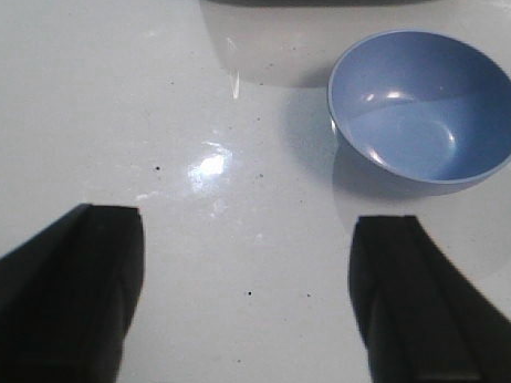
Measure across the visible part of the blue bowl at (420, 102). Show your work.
Real size ≈ 13.2 cm
Edge pixels: (351, 47), (501, 167)
Size in the image = √((501 − 351)² + (167 − 47)²) = 192 px
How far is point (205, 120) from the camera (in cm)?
43.6
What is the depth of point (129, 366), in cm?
32.9
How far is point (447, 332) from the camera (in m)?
0.079
